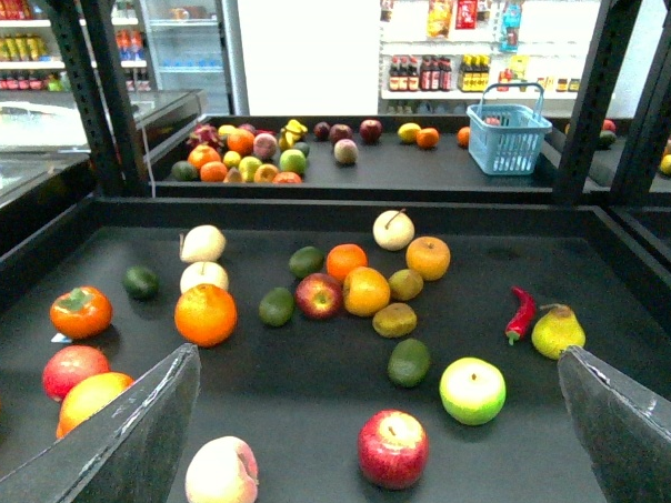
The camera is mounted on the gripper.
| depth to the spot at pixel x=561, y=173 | 106.7 cm |
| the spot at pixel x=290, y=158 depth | 146.5 cm |
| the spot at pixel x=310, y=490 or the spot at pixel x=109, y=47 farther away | the spot at pixel x=109, y=47 |
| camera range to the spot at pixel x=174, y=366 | 9.0 cm |
